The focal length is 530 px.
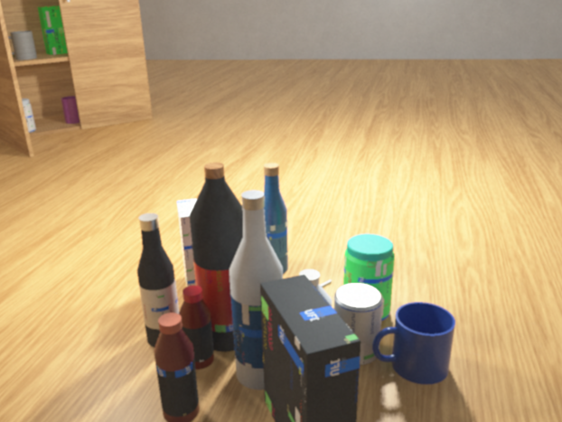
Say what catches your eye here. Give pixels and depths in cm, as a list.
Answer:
- bottle [276, 214]: 103.5 cm
- mug [418, 348]: 77.4 cm

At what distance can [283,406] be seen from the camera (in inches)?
26.53

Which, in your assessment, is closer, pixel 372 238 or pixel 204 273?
pixel 204 273

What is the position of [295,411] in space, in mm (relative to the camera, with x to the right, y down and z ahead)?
(17, 240, 628)

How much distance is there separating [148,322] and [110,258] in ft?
1.170

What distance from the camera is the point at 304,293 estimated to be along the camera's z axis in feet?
2.167

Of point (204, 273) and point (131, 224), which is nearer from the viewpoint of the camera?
point (204, 273)

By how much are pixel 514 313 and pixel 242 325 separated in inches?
20.39

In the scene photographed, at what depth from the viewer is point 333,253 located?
1.175 metres

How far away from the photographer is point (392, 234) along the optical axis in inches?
49.49

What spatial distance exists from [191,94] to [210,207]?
7.314ft

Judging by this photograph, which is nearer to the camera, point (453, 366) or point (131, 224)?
point (453, 366)

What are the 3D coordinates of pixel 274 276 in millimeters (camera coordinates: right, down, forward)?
(-9, 90, 722)

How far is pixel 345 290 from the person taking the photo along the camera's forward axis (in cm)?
83.3

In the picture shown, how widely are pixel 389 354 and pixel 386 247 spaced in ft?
0.577

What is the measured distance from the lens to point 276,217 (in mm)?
1038

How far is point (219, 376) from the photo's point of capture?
2.669 ft

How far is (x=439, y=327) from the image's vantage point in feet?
2.742
